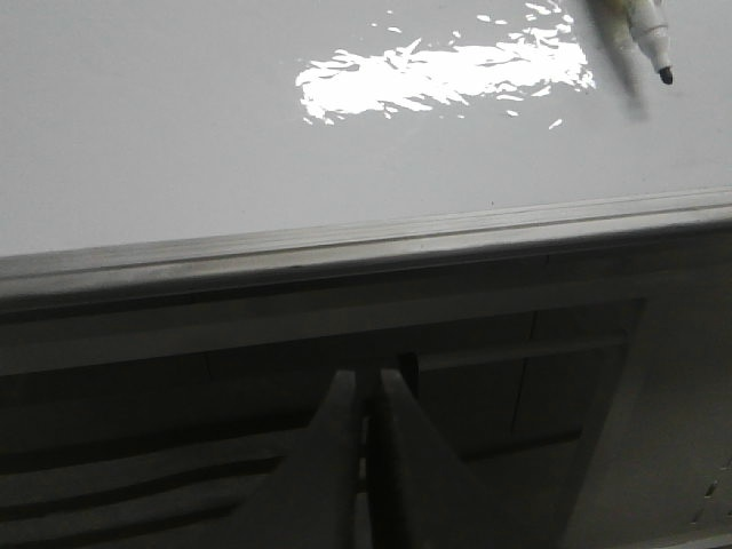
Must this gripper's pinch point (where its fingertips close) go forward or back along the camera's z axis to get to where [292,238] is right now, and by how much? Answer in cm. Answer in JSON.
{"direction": "forward", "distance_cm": 12.2}

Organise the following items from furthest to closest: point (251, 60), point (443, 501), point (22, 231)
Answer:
point (251, 60) > point (22, 231) > point (443, 501)

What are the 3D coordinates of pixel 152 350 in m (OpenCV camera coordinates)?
(-0.099, 0.046, 0.262)

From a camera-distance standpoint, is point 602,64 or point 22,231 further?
point 602,64

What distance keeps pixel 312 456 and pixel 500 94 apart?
8.83 inches

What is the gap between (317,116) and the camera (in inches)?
10.03

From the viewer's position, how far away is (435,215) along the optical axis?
9.85 inches

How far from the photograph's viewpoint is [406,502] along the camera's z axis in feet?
0.229

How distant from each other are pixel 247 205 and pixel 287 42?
3.13 inches

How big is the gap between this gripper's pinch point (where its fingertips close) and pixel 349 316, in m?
0.154

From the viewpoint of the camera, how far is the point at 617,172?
10.39 inches

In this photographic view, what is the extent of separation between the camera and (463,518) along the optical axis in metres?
0.067

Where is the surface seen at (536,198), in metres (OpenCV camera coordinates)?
(0.077, -0.024, 0.257)

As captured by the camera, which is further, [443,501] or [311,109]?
[311,109]

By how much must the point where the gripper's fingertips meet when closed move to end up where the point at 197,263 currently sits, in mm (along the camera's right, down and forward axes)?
(-68, -28, 113)

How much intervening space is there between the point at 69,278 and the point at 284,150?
0.102m

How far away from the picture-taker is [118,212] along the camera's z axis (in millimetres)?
237

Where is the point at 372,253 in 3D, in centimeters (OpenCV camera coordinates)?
(0.2, 0.1, 24.1)

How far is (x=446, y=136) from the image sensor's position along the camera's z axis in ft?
0.850

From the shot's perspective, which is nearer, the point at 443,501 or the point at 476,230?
the point at 443,501

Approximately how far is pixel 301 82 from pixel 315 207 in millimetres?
59

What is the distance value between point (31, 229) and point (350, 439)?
203 mm

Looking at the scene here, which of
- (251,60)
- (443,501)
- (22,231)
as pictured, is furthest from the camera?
(251,60)

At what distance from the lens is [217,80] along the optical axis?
253 mm

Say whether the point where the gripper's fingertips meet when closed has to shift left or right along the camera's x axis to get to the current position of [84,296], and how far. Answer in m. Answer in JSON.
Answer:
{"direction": "left", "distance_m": 0.111}

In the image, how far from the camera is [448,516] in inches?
2.64

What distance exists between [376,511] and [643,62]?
10.32 inches
